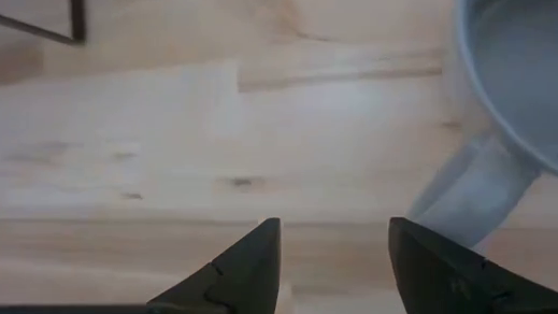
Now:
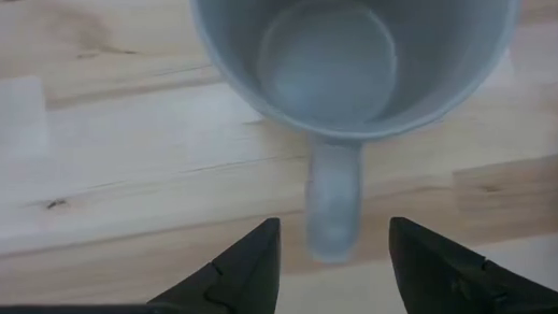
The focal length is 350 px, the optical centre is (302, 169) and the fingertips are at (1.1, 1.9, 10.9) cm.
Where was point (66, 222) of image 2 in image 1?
[247, 200]
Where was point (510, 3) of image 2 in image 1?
out of view
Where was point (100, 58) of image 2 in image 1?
[294, 44]
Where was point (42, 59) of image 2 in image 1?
[239, 43]
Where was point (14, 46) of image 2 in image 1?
[216, 31]
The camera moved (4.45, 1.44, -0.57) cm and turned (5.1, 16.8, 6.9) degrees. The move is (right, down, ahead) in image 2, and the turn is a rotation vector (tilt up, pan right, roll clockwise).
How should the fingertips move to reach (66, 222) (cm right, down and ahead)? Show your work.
Match in image 1: (247, 200)
Lens distortion: small
Corrected for the turn = (247, 200) rotated by (-5.1, -16.8, -6.9) degrees = (139, 250)
Disparity in x = 139 - 66 = 73 px
Pixels from centre = 139 - 302 = -163 px
Depth = (focal length * move right - pixels from centre * move ahead) / disparity = (350 * 4.45 - (-163) * (-0.57)) / 73 = (1557.5 - 92.91) / 73 = 1464.59 / 73 = 20.1 cm
Right of the camera ~ -13.7 cm
Down from the camera ~ 3.1 cm
From the fingertips = (right, down, depth) - fingertips = (-13.7, 3.1, 20.1) - (1.1, 1.9, 10.9) = (-14.8, 1.2, 9.2) cm
Is that point where the fingertips would close? no
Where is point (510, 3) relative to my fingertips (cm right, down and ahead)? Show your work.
Match in image 1: out of view, so can't triangulate
Estimated depth ~ 10.5 cm
Right of the camera = (x - centre x) * depth / focal length = (510 - 302) * 10.5 / 350 = 6.2 cm
Down from the camera = (y - centre y) * depth / focal length = (3 - 169) * 10.5 / 350 = -5.0 cm
From the fingertips = (right, down, depth) - fingertips = (6.2, -5.0, 10.5) - (1.1, 1.9, 10.9) = (5.1, -6.9, -0.4) cm
Is that point where the fingertips would close? no
